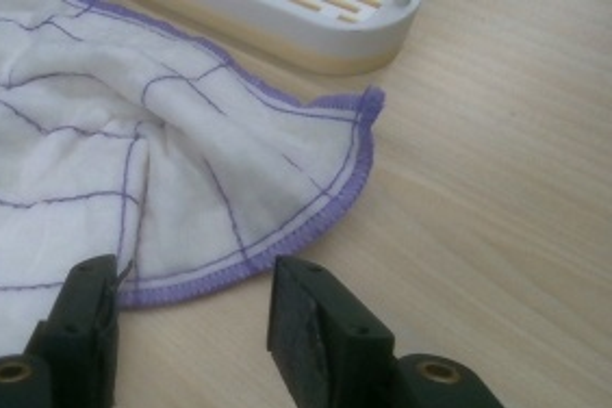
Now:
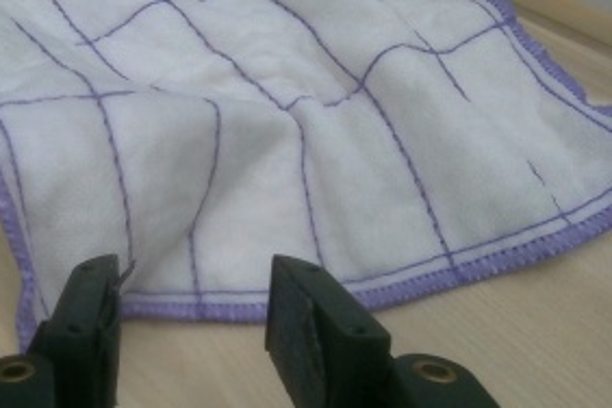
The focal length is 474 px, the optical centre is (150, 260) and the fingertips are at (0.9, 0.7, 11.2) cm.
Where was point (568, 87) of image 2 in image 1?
[285, 101]
